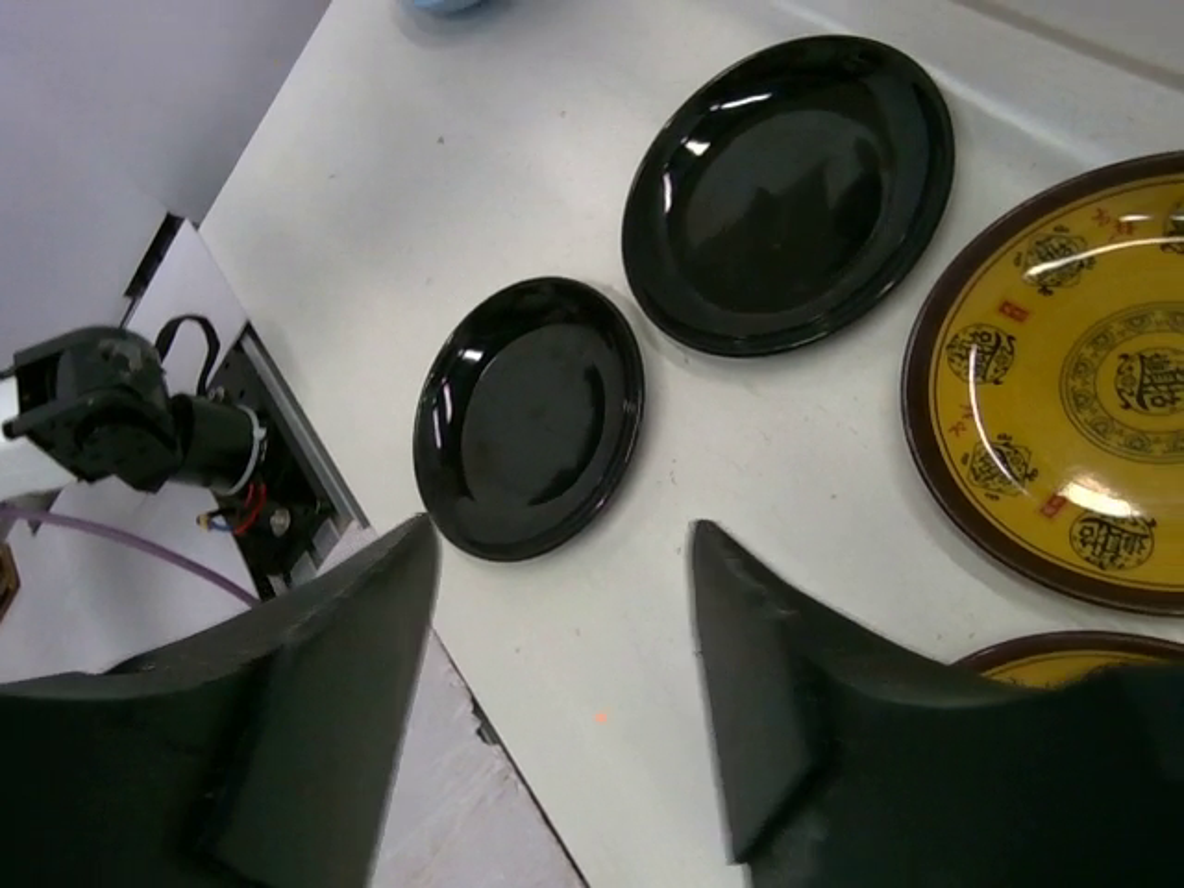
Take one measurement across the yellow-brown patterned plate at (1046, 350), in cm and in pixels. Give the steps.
Real span ≈ 13.7 cm
Edges: (1043, 193), (1043, 583)
Apparent span = 583 − 193 = 390 px
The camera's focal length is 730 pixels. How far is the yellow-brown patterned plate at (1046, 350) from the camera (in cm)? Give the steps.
Distance = focal length × real span ÷ apparent span = 730 × 13.7 ÷ 390 = 25.6 cm
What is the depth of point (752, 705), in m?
0.092
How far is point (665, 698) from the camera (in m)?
0.315
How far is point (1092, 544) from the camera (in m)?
0.234
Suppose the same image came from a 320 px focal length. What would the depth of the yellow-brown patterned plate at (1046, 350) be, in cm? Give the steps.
Distance = focal length × real span ÷ apparent span = 320 × 13.7 ÷ 390 = 11.2 cm
